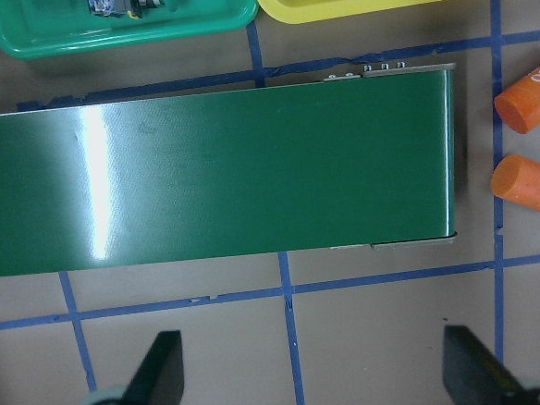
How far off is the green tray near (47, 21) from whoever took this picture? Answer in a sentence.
The green tray near (47, 21) appears at a camera distance of 41.6cm.
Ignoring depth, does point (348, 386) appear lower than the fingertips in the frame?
Yes.
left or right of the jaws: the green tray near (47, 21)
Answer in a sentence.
Compared with the jaws, the green tray near (47, 21) is off to the left.
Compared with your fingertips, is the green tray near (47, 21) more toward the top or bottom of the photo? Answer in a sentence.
The green tray near (47, 21) is closer to the top edge than the fingertips.
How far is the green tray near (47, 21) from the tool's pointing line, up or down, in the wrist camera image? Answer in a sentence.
In the gripper's frame, the green tray near (47, 21) sits relative to its pointing line, up or down, at 18.5cm up.
